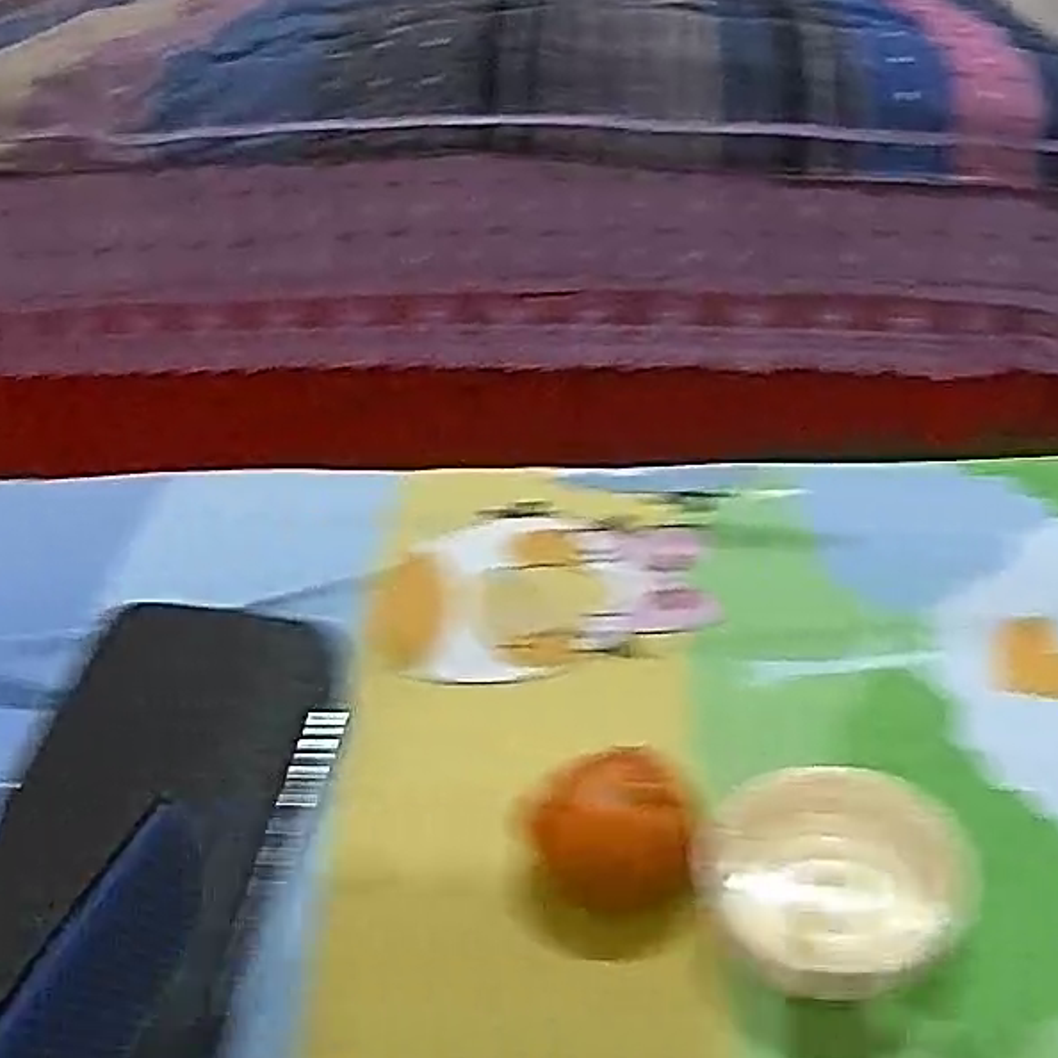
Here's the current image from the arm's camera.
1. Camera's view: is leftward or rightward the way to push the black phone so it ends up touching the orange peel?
rightward
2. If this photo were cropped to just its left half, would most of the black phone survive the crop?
yes
